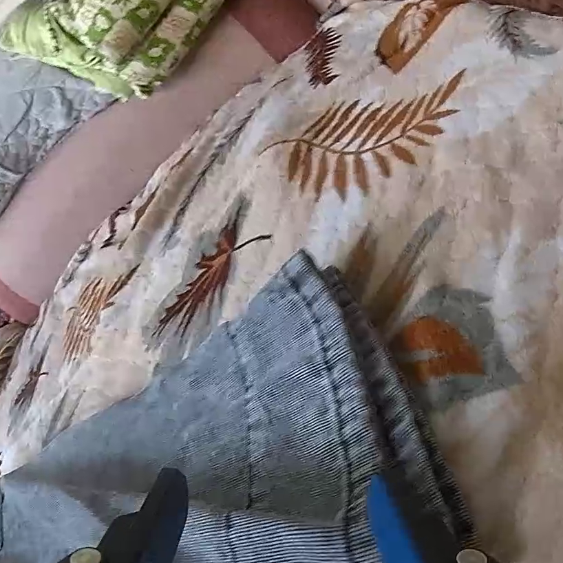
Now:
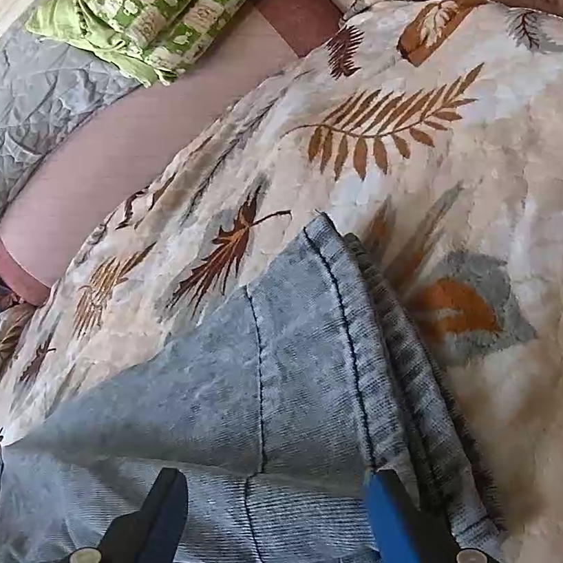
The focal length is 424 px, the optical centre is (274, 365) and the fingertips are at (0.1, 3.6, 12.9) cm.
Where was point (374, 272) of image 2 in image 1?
[355, 309]
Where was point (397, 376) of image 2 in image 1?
[380, 423]
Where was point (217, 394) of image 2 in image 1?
[205, 434]
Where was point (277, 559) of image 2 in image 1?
out of view
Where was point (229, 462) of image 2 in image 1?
[218, 502]
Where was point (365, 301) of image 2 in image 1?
[347, 344]
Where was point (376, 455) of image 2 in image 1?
[356, 501]
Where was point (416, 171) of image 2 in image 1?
[396, 193]
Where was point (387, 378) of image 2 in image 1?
[370, 426]
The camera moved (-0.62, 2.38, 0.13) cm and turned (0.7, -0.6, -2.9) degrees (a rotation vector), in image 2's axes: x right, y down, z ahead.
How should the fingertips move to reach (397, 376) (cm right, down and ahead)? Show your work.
Same point in image 1: (380, 423)
Lens distortion: small
Without the rotation = (380, 423) rotated by (-0.7, 0.6, 2.9) degrees = (382, 434)
Disparity in y = 434 - 376 = 58 px
Pixels from centre = 434 - 365 = 69 px
Depth = (focal length * move down - pixels from centre * move ahead) / disparity = (424 * 2.38 - 69 * 0.13) / 58 = (1009.12 - 8.97) / 58 = 1000.15 / 58 = 17.2 cm
Right of the camera = (x - centre x) * depth / focal length = (397 - 274) * 17.2 / 424 = 5.0 cm
Down from the camera = (y - centre y) * depth / focal length = (376 - 365) * 17.2 / 424 = 0.4 cm
Offset = (right, down, depth) - fingertips = (5.0, 0.4, 17.2) - (0.1, 3.6, 12.9) = (4.9, -3.2, 4.3) cm
Between the fingers? no
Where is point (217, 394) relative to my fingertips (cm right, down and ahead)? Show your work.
Same point in image 1: (205, 434)
Lens distortion: small
Without the rotation = (205, 434) rotated by (-0.7, 0.6, 2.9) degrees = (206, 436)
Disparity in y = 436 - 394 = 42 px
Pixels from centre = 436 - 365 = 71 px
Depth = (focal length * move down - pixels from centre * move ahead) / disparity = (424 * 2.38 - 71 * 0.13) / 42 = (1009.12 - 9.23) / 42 = 999.89 / 42 = 23.8 cm
Right of the camera = (x - centre x) * depth / focal length = (217 - 274) * 23.8 / 424 = -3.2 cm
Down from the camera = (y - centre y) * depth / focal length = (394 - 365) * 23.8 / 424 = 1.6 cm
Offset = (right, down, depth) - fingertips = (-3.2, 1.6, 23.8) - (0.1, 3.6, 12.9) = (-3.3, -2.0, 10.9) cm
Between the fingers? no
